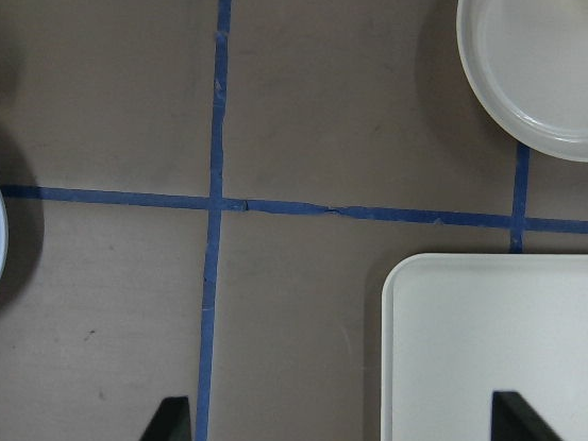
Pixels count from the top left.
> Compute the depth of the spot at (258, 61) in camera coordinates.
The spot at (258, 61) sits about 390 mm away.
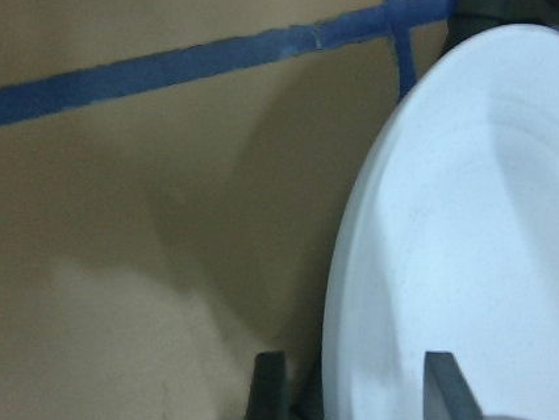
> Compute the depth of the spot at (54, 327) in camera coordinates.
The spot at (54, 327) sits about 180 mm away.
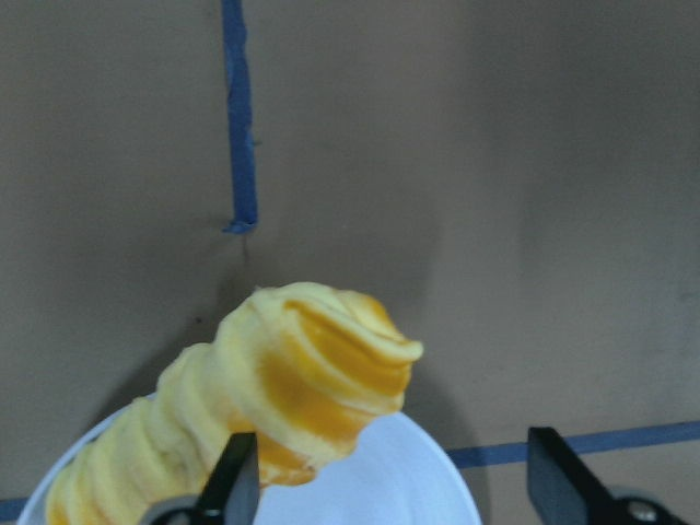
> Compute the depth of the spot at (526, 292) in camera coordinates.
The spot at (526, 292) sits about 238 mm away.
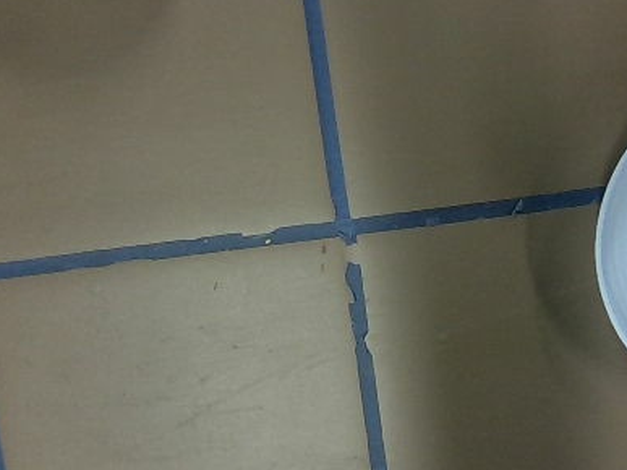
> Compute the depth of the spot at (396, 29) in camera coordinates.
The spot at (396, 29) sits about 443 mm away.
